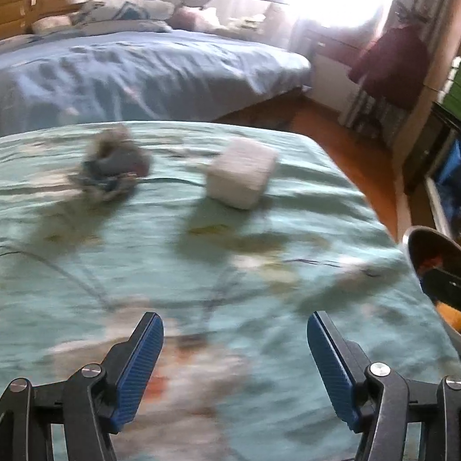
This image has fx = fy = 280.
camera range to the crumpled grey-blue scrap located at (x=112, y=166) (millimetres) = 203
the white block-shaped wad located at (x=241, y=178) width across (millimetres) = 53
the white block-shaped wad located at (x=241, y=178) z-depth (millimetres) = 224
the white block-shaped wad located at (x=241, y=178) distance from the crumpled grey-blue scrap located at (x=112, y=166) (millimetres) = 109
